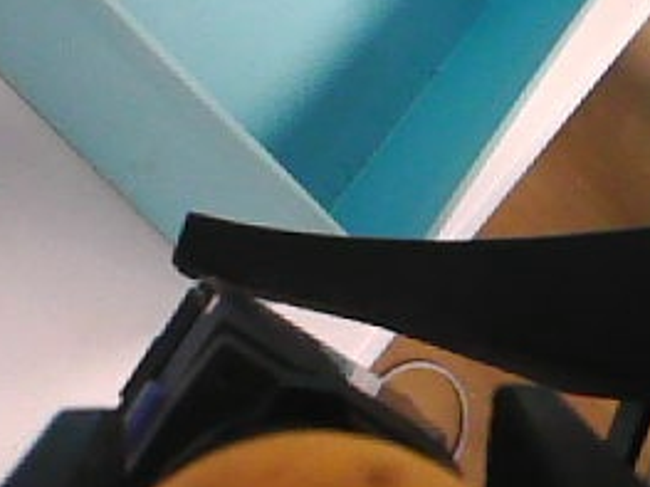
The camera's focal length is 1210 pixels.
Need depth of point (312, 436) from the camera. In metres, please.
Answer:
Roughly 0.087 metres from the viewpoint.
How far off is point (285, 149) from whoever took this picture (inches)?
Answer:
I'd estimate 19.9 inches.
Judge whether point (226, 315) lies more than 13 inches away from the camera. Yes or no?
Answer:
no
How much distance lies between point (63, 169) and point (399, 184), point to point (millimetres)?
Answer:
Around 128 millimetres, point to point.
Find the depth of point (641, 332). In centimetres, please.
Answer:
The camera is 15.5 centimetres from point (641, 332).
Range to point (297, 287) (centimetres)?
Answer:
Approximately 16.2 centimetres.
